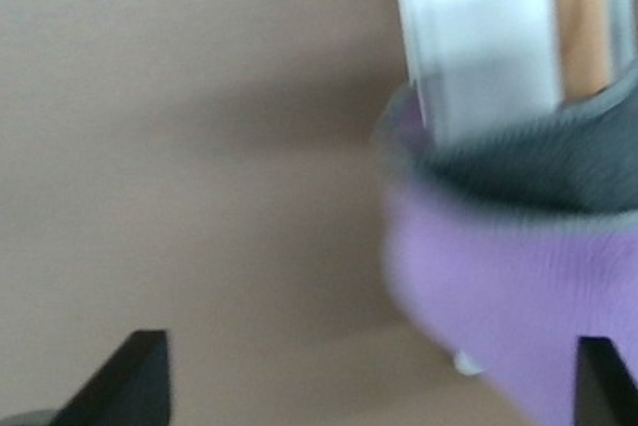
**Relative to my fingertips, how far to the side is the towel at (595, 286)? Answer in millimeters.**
Right: 65 mm.

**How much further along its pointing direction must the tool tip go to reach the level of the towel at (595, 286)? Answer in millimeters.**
56 mm.

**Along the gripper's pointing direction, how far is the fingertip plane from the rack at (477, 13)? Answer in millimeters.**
171 mm.

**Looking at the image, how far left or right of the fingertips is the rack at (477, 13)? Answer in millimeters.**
Right: 36 mm.

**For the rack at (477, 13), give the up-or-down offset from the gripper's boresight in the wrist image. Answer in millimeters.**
Up: 93 mm.

